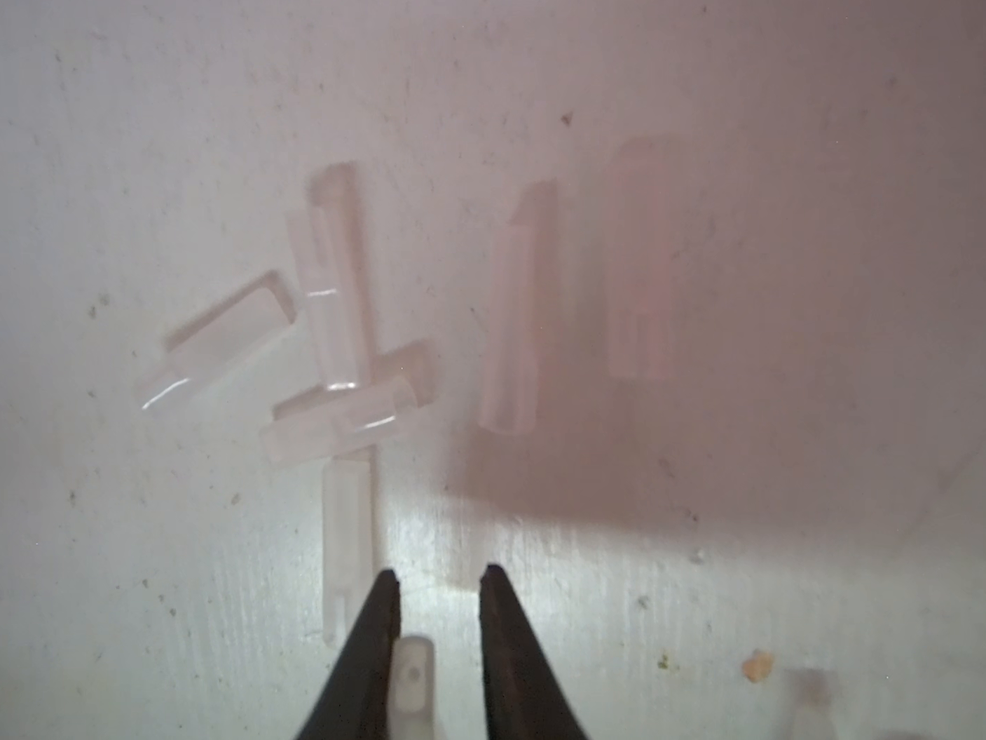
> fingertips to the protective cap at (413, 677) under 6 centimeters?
yes
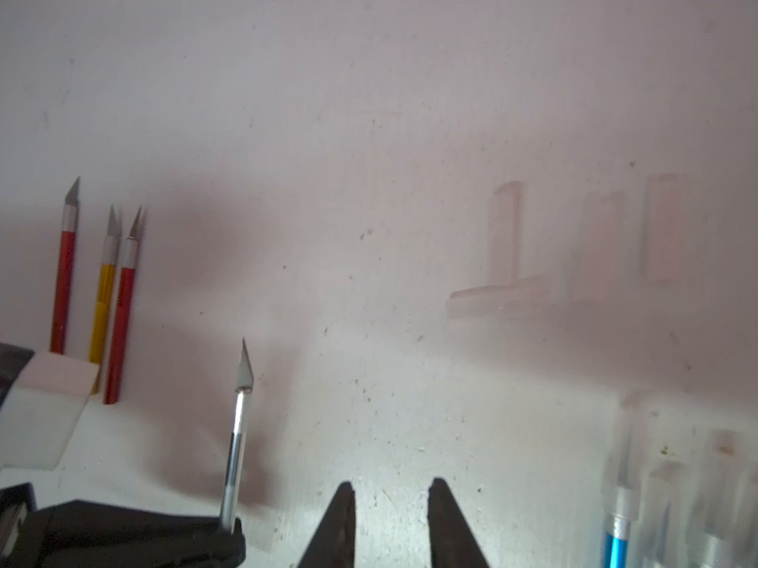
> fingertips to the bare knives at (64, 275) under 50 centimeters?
yes
